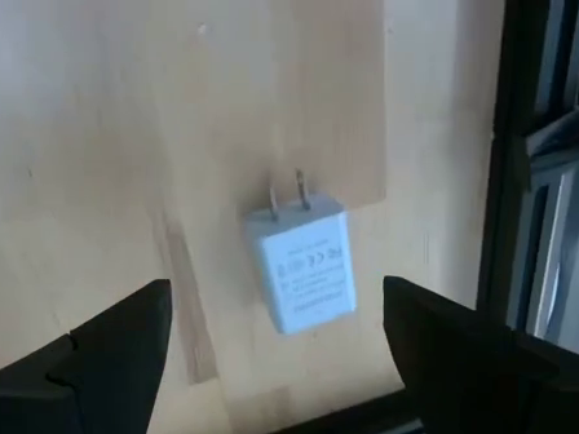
If the camera swivels sideways, in which direction, left or right, is the black frame rail located at x=518, y=168 lost before it is ever centred? Left.
If you cut the photo vertically between the black frame rail located at x=518, y=168 and the white plug adapter located at x=303, y=270, would the white plug adapter located at x=303, y=270 be on the right-hand piece? No.
